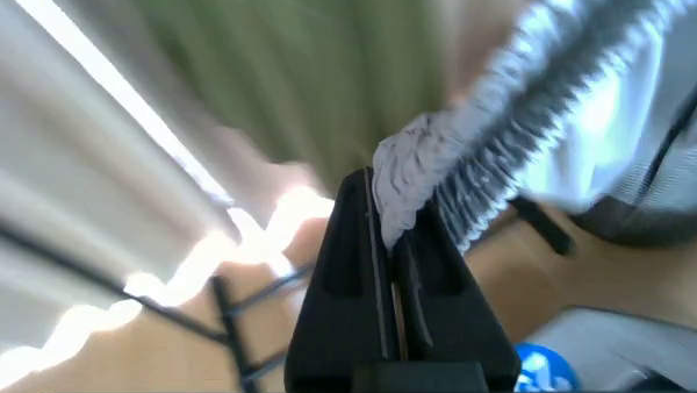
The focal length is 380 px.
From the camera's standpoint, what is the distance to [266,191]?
3.011 ft

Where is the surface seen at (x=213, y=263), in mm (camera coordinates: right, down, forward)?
(-378, 185, 1047)

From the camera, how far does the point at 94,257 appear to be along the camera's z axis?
0.883 meters

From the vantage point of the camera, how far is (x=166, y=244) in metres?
0.927

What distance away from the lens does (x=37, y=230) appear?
0.759 meters

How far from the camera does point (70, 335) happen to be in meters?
1.011

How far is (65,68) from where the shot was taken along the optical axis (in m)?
0.555

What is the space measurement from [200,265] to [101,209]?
333mm

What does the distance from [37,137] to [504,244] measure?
0.952 meters

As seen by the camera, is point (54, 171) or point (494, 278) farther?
point (494, 278)

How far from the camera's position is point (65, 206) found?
741 mm

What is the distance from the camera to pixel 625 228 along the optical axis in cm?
77.3

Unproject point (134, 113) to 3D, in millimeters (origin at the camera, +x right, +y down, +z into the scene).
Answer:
(-364, -141, 636)

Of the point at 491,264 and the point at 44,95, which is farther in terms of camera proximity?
the point at 491,264

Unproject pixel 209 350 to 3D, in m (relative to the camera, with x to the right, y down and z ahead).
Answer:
(-0.346, 0.382, 0.932)

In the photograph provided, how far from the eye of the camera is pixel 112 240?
84.6 centimetres

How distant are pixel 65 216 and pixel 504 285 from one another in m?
0.951

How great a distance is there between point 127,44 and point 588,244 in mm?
968

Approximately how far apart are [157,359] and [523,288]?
0.905m

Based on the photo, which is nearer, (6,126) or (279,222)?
(6,126)

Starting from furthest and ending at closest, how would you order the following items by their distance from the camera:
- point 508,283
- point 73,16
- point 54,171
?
point 508,283, point 54,171, point 73,16

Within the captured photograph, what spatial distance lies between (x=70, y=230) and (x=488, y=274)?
927 mm

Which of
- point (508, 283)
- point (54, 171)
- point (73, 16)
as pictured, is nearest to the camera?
point (73, 16)
